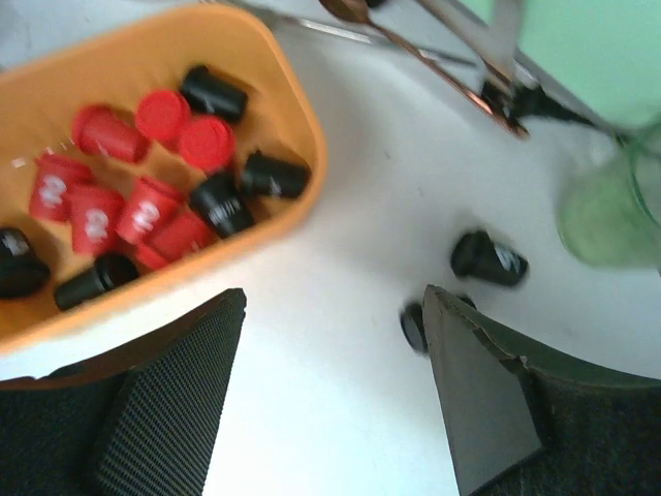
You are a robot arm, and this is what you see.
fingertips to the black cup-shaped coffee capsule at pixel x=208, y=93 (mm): 202
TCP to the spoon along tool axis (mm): 265
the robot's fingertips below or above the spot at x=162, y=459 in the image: above
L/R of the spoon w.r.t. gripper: right
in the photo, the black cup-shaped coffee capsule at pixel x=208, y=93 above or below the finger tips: above
